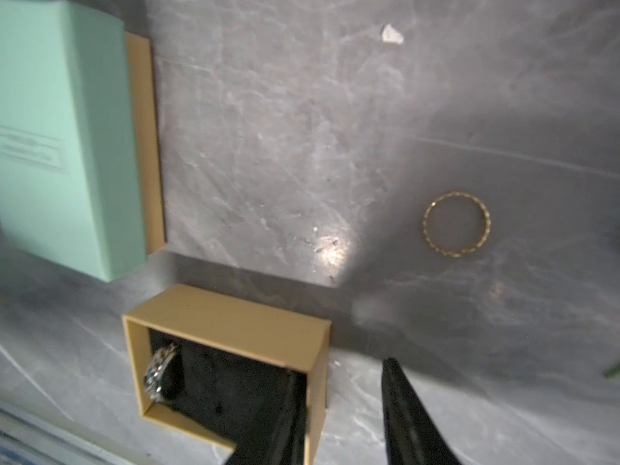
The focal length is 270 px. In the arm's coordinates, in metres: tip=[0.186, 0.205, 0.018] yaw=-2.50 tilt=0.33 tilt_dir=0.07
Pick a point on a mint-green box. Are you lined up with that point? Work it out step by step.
Mint-green box: pixel (38, 55)
Spot straight below the gripper: (344, 346)
Error right in the image ≈ -0.082 m
Error up in the image ≈ 0.096 m
Image right, in the arm's axes = (cos(yaw), sin(yaw)) = (cos(-2.50), sin(-2.50)) = (-0.801, -0.598)
Image up, in the arm's axes = (-sin(yaw), cos(yaw)) = (0.598, -0.801)
Move = error right × image right + error up × image up = -0.082 × (-0.801, -0.598) + 0.096 × (0.598, -0.801) = (0.123, -0.028) m
New position = tip + move = (0.186, 0.205) + (0.123, -0.028) = (0.309, 0.177) m
Length of the move = √(0.123² + (-0.028)²) = 0.126 m
Lined up (within 0.02 m)? 0.126 ≥ 0.02, so no
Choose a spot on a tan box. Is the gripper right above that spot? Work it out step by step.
Tan box: pixel (281, 338)
Spot straight below the gripper: (344, 346)
Error right in the image ≈ -0.020 m
Error up in the image ≈ 0.011 m
Image right, in the arm's axes = (cos(yaw), sin(yaw)) = (cos(-2.50), sin(-2.50)) = (-0.801, -0.598)
Image up, in the arm's axes = (-sin(yaw), cos(yaw)) = (0.598, -0.801)
Move = error right × image right + error up × image up = -0.020 × (-0.801, -0.598) + 0.011 × (0.598, -0.801) = (0.023, 0.003) m
New position = tip + move = (0.186, 0.205) + (0.023, 0.003) = (0.209, 0.208) m
Length of the move = √(0.023² + 0.003²) = 0.023 m
Lined up (within 0.02 m)? 0.023 ≥ 0.02, so no
